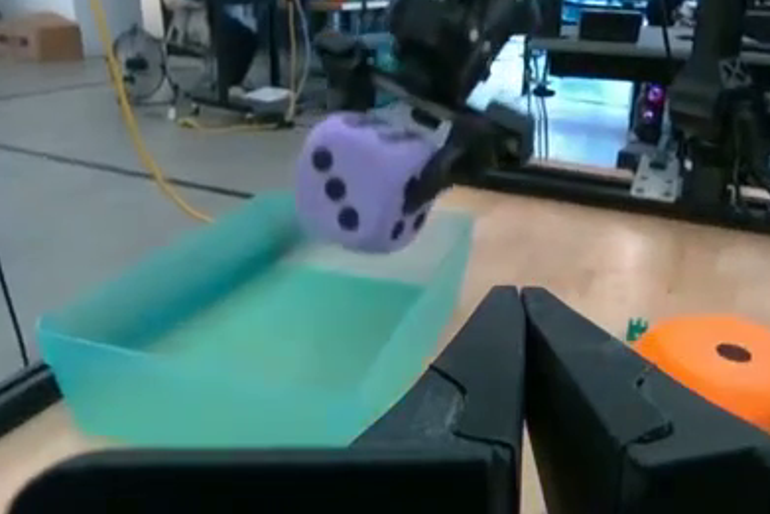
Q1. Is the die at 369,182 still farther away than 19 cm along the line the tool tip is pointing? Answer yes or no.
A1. yes

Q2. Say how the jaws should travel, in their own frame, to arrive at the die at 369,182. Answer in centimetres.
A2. 7.1 to the left, then 8.1 down, then 30.9 forward

